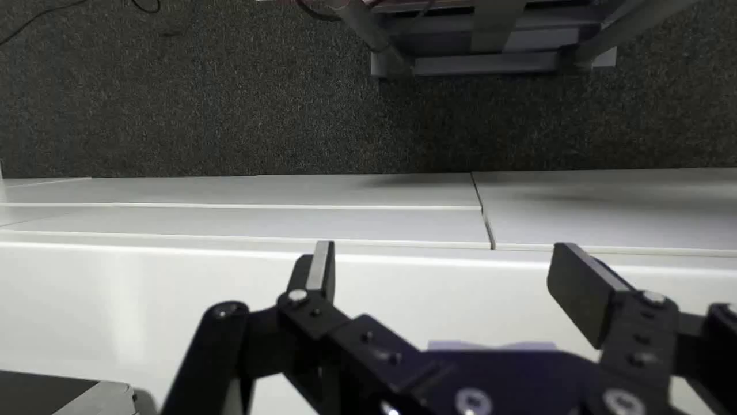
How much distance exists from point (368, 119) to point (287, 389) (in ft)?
2.997

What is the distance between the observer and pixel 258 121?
1.243m

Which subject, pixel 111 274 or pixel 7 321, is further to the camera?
pixel 7 321

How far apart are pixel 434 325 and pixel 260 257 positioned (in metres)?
0.151

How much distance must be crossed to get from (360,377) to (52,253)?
429mm

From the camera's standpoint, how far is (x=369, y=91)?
1160 mm

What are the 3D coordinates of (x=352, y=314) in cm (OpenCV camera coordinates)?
(-1.4, 8.1, 32.4)

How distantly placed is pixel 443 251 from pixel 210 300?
0.206 metres

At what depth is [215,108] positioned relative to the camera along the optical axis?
1.267m

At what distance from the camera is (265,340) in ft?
0.364

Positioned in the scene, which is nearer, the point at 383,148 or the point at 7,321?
the point at 7,321

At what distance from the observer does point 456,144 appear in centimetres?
113.7

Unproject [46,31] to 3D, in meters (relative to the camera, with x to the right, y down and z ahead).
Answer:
(-1.041, -0.572, 1.358)

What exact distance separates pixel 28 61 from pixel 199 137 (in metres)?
0.667

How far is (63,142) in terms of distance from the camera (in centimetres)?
142.2

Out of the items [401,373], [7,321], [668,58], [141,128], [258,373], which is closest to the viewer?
[401,373]

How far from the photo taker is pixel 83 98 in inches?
54.03

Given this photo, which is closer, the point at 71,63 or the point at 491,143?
the point at 491,143

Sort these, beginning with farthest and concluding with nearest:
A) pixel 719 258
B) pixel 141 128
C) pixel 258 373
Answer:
pixel 141 128
pixel 719 258
pixel 258 373

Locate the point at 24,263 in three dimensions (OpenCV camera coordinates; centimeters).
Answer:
(-33.2, 5.2, 40.6)

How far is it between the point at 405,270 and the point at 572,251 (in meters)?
0.175

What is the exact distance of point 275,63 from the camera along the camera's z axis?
120.2cm

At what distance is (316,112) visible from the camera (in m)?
1.201
